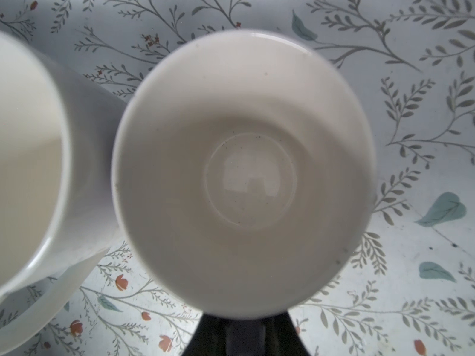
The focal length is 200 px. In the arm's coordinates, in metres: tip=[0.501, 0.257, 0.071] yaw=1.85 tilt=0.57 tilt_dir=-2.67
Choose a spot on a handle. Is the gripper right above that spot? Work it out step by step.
Handle: pixel (12, 336)
Spot straight below the gripper: (244, 286)
Gap right in the image: about -0.099 m
Gap up in the image: about -0.016 m
Image right, in the arm's axes = (cos(yaw), sin(yaw)) = (cos(1.85), sin(1.85)) = (-0.276, 0.961)
Image up, in the arm's axes = (-sin(yaw), cos(yaw)) = (-0.961, -0.276)
Move = gap right * image right + gap up * image up = -0.099 * (-0.276, 0.961) + (-0.016) * (-0.961, -0.276) = (0.043, -0.091) m
New position = tip + move = (0.501, 0.257) + (0.043, -0.091) = (0.544, 0.166) m
Length of the move = sqrt(0.043^2 + (-0.091)^2) = 0.101 m
Lined up (within 0.02 m)? 0.101 >= 0.02, so no
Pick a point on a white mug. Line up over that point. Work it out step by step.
White mug: pixel (64, 237)
Spot straight below the gripper: (244, 286)
Gap right in the image: about -0.051 m
Gap up in the image: about 0.029 m
Image right, in the arm's axes = (cos(yaw), sin(yaw)) = (cos(1.85), sin(1.85)) = (-0.276, 0.961)
Image up, in the arm's axes = (-sin(yaw), cos(yaw)) = (-0.961, -0.276)
Move = gap right * image right + gap up * image up = -0.051 * (-0.276, 0.961) + 0.029 * (-0.961, -0.276) = (-0.014, -0.057) m
New position = tip + move = (0.501, 0.257) + (-0.014, -0.057) = (0.487, 0.200) m
Length of the move = sqrt((-0.014)^2 + (-0.057)^2) = 0.059 m
Lined up before the move (within 0.02 m)? 0.059 >= 0.02, so no
